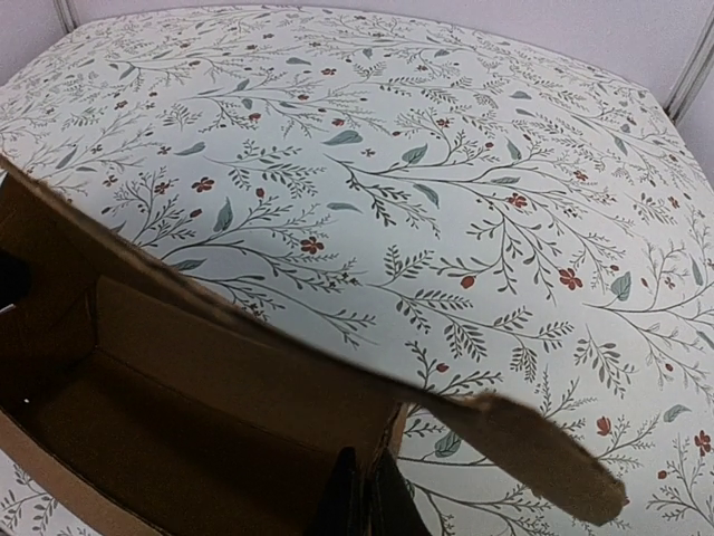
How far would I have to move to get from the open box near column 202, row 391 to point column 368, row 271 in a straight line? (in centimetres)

roughly 12.0 cm

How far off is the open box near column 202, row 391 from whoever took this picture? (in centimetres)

Estimated at 17.9 cm.

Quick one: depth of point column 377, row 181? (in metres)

0.280 m, roughly.

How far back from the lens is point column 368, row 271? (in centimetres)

Roughly 23.5 cm from the viewpoint.

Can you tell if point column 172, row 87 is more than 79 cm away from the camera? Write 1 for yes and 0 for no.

0

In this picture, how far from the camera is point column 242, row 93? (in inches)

That's 13.7 in.

